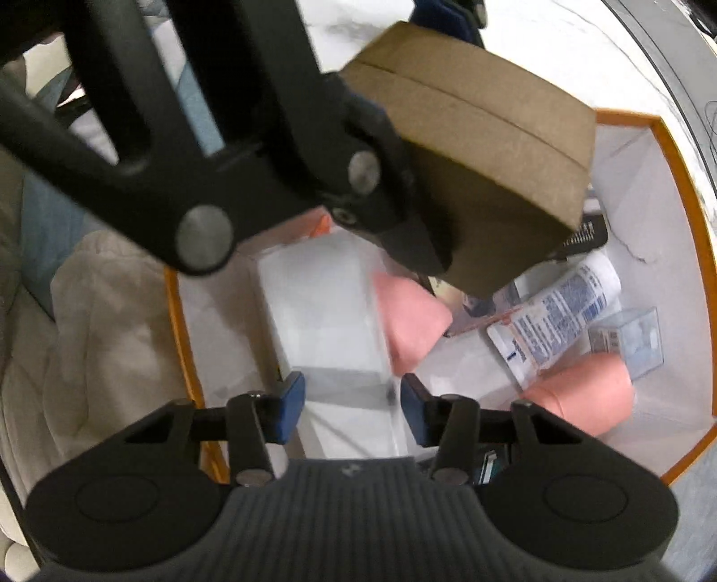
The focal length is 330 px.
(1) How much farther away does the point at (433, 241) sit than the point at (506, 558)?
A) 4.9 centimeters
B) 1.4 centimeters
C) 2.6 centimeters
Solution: A
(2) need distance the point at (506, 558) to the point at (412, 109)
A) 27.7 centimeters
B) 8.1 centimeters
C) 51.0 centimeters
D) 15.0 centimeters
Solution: B
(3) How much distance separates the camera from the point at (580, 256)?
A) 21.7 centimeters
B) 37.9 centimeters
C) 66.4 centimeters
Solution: A
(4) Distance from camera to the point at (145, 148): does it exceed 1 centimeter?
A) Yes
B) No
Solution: A
